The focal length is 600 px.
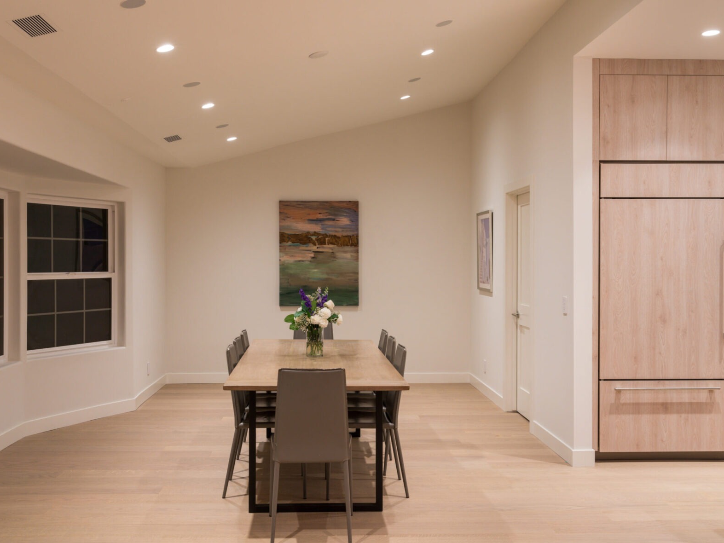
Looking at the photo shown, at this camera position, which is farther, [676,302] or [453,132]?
[453,132]

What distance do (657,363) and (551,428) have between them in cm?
93

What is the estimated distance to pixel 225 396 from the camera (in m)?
6.48

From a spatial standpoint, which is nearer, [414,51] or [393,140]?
[414,51]

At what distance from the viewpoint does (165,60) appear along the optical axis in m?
3.64

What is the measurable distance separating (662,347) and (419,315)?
3.36 m

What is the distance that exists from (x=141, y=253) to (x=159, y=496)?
3162 millimetres

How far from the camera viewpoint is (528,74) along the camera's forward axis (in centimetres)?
521

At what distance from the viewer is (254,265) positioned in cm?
726

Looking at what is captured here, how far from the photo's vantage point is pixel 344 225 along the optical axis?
287 inches

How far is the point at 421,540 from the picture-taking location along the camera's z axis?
314 centimetres

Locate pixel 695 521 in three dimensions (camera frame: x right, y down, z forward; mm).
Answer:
(1840, 1380, 3440)

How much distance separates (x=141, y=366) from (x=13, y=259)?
181 centimetres

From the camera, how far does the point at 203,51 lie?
3626mm

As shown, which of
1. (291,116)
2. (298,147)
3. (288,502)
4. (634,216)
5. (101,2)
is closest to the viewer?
(101,2)

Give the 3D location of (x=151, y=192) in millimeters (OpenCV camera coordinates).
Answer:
(-2325, -871, 6538)

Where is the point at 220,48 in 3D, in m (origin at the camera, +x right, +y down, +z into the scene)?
(-0.87, -1.37, 3.64)

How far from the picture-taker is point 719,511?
357 centimetres

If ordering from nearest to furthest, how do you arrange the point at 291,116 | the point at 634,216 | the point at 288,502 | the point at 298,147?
the point at 288,502 < the point at 634,216 < the point at 291,116 < the point at 298,147

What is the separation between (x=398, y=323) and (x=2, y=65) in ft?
16.7

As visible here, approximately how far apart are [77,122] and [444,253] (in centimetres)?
437

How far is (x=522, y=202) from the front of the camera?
575 cm

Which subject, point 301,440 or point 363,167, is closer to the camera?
point 301,440
